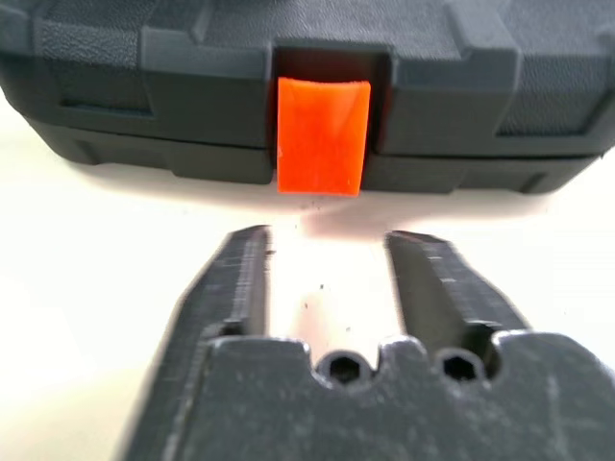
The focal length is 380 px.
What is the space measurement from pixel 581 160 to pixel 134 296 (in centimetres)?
16.9

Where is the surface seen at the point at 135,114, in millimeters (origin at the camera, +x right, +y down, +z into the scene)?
(-57, -38, 127)

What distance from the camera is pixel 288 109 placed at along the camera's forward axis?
0.372 feet

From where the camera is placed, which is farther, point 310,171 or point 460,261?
point 310,171

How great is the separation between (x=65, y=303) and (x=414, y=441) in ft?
0.415

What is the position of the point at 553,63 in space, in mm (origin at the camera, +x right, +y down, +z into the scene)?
(76, -50, 115)

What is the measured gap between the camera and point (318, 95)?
11.2cm

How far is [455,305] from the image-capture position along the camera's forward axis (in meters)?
0.068

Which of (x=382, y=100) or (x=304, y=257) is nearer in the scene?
(x=382, y=100)

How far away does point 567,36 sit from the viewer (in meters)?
0.121

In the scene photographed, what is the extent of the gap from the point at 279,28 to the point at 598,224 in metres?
0.152

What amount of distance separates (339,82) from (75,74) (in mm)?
83

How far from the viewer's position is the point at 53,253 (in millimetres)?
138

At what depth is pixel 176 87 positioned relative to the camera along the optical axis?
0.382ft

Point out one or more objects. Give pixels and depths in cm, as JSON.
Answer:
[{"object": "orange latch", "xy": [323, 134], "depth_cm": 11.7}]

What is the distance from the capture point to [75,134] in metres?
0.139

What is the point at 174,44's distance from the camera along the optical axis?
113mm
